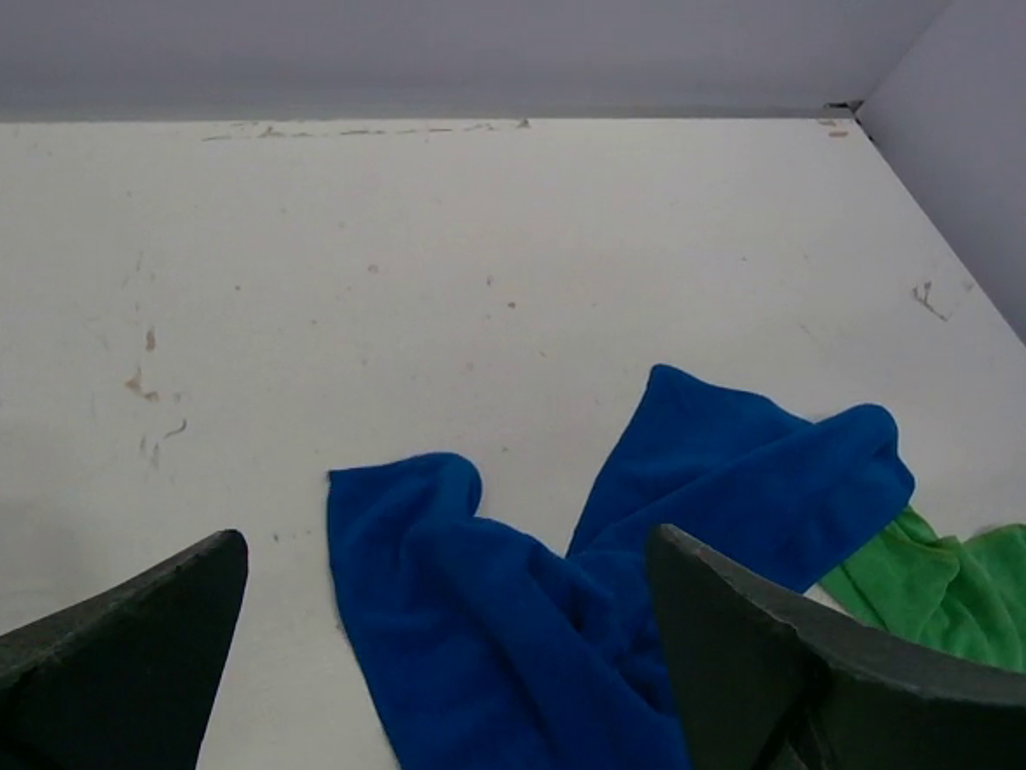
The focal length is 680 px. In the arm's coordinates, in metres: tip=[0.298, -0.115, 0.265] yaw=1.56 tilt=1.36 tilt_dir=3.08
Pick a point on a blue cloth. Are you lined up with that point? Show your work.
Blue cloth: at (510, 659)
Spot straight below the gripper: (349, 697)
Gap right in the image ≈ 0.085 m
Gap up in the image ≈ 0.021 m
Image right, in the arm's axes = (cos(yaw), sin(yaw)) = (cos(1.56), sin(1.56)) = (0.011, 1.000)
Image up, in the arm's axes = (-sin(yaw), cos(yaw)) = (-1.000, 0.011)
Move = gap right × image right + gap up × image up = 0.085 × (0.011, 1.000) + 0.021 × (-1.000, 0.011) = (-0.020, 0.085) m
New position = tip + move = (0.298, -0.115) + (-0.020, 0.085) = (0.278, -0.030) m
Length of the move = √((-0.020)² + 0.085²) = 0.087 m
Lined up (within 0.02 m)? 0.087 ≥ 0.02, so no
